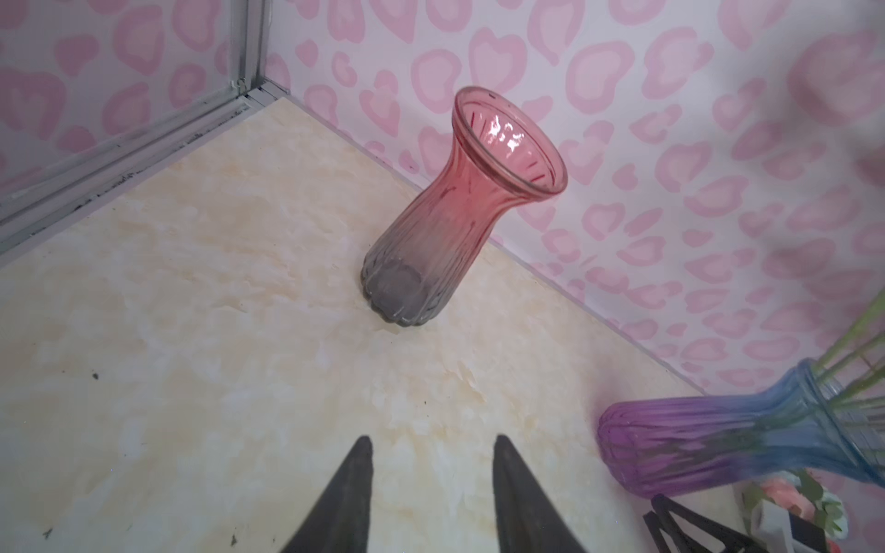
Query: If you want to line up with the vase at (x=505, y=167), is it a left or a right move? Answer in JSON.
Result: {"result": "right"}
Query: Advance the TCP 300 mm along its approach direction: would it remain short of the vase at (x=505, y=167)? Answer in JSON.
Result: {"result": false}
